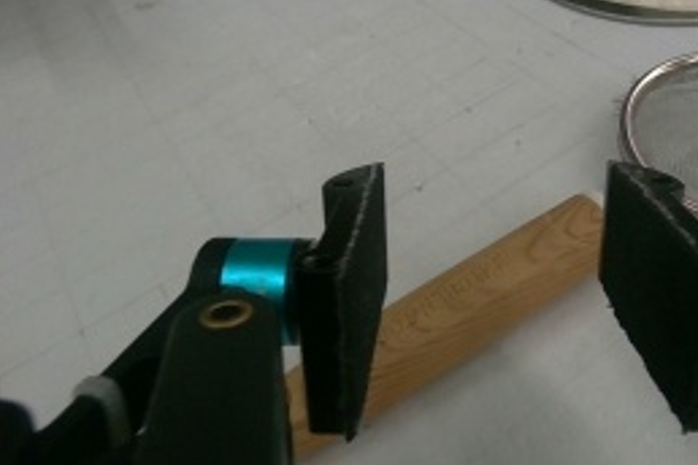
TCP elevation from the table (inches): 2.1
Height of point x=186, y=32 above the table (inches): 0.0
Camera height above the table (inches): 5.6
